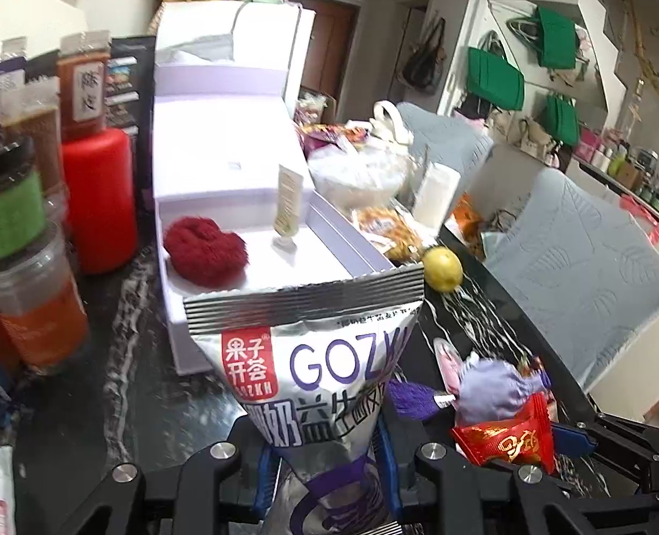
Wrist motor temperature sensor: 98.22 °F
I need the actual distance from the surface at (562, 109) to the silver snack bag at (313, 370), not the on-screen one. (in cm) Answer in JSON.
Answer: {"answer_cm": 274.6}
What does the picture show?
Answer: A gripper holds a shiny snack packet over a dark marbled table cluttered with an open box, jars, snacks and other small items, with chairs behind it.
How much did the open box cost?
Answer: The photo can't tell me its price.
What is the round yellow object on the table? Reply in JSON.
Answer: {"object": "lemon-like yellow fruit or ball"}
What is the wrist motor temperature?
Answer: 98.22 °F
